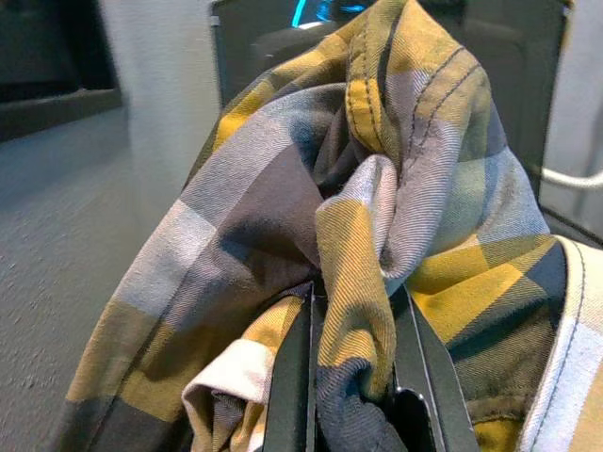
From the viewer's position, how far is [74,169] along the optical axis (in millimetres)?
403

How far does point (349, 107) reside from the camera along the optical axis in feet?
0.321

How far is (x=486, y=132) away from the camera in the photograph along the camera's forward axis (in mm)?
96

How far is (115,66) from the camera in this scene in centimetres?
50.0

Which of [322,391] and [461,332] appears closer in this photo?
[322,391]

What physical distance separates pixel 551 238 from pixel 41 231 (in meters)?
0.372

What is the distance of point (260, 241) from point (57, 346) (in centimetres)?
31.9

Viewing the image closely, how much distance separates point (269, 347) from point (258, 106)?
0.070 metres

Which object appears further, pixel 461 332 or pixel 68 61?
pixel 68 61

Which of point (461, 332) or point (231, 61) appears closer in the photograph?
point (461, 332)

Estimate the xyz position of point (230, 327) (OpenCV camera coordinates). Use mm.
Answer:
(-21, 29, 108)

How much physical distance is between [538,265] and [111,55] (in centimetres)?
54.8

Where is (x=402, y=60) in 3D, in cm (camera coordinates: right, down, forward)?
(2.3, -3.9, 9.0)

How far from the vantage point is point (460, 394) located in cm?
6.5

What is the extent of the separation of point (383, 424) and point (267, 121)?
76 mm

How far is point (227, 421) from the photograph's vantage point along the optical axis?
0.298 feet

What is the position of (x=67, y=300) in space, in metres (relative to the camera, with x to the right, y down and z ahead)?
(-0.217, 0.070, 0.350)

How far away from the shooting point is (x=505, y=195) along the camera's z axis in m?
0.102

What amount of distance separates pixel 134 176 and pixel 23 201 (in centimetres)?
26.0

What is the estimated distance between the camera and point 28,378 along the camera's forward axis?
11.50 inches

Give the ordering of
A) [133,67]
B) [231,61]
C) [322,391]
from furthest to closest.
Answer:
1. [133,67]
2. [231,61]
3. [322,391]

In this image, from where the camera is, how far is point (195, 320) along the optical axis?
10.3 centimetres

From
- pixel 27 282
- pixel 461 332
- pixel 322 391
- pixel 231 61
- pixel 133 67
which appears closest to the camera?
pixel 322 391
